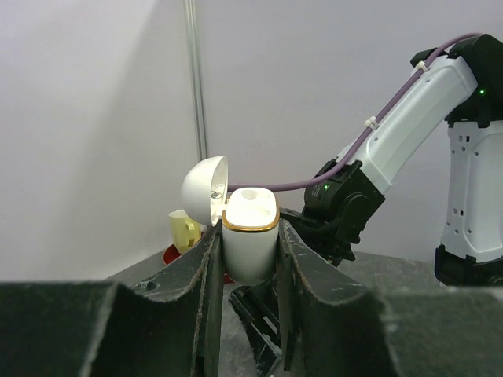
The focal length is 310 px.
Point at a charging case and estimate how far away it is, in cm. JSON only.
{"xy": [248, 214], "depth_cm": 11.9}
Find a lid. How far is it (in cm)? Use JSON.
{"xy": [205, 184], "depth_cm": 11.3}
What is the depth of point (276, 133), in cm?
91.7
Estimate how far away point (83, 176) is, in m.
0.73
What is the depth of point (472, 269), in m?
0.42
